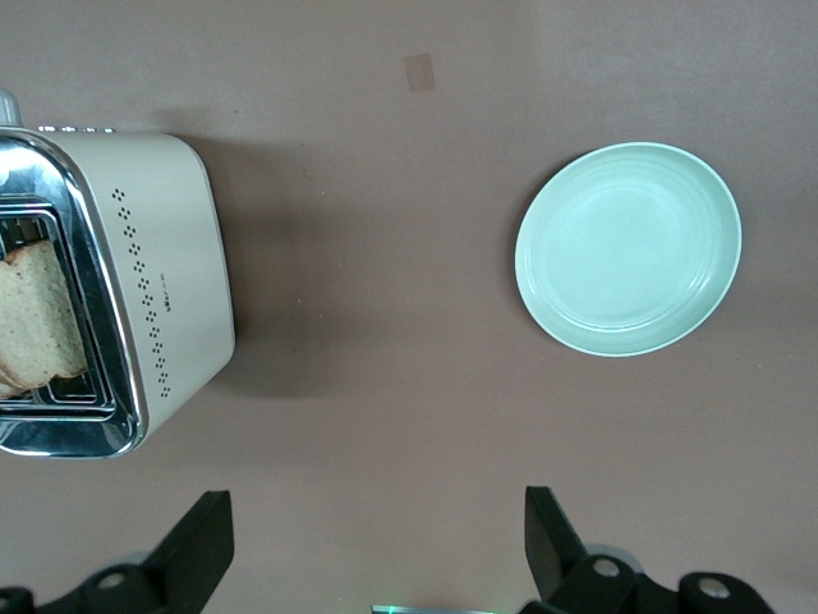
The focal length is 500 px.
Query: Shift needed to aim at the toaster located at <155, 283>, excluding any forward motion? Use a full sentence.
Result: The planar move that aligns the end effector with the toaster located at <155, 283> is 7.6 inches left and 2.6 inches up.
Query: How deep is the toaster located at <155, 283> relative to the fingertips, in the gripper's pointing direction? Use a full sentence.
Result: Counting only the direction the gripper points, the toaster located at <155, 283> is ahead of the jaw tips by 9.0 inches.
